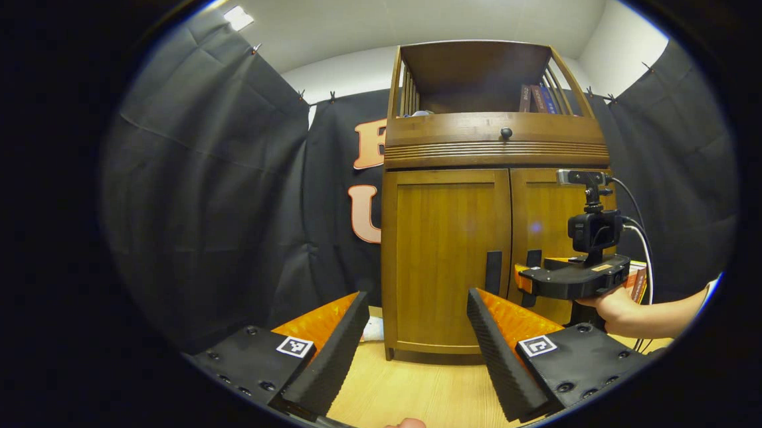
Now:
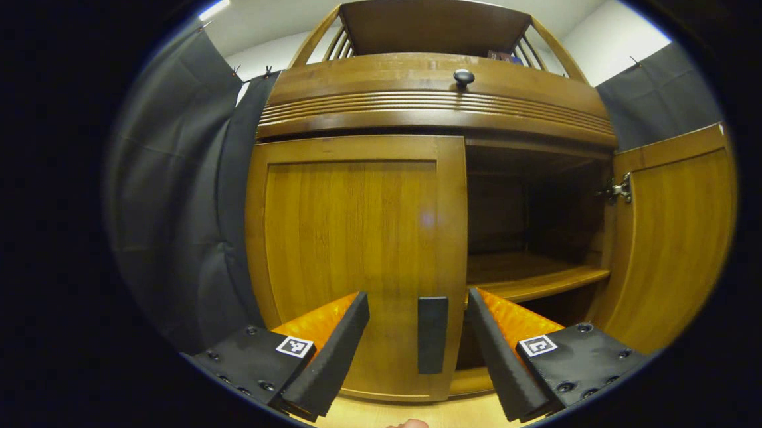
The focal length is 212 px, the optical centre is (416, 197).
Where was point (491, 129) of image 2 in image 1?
[524, 163]
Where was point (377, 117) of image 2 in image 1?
[460, 159]
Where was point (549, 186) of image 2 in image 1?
hidden
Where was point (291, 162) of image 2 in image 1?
[414, 184]
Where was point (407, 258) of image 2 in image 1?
[481, 234]
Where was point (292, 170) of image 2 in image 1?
[414, 188]
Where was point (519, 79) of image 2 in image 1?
[540, 126]
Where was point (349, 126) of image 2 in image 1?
[445, 164]
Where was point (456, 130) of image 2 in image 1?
[504, 165]
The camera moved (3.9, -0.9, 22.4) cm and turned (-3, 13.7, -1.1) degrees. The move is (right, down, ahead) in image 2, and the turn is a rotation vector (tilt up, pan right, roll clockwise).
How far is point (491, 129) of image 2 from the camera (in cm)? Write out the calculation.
Same point in image 1: (524, 163)
Lens distortion: too large to triangulate
Depth by eye ≈ 23.9 cm
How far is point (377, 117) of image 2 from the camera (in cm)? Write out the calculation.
Same point in image 1: (460, 159)
Lens distortion: too large to triangulate
Depth by eye ≈ 23.5 cm
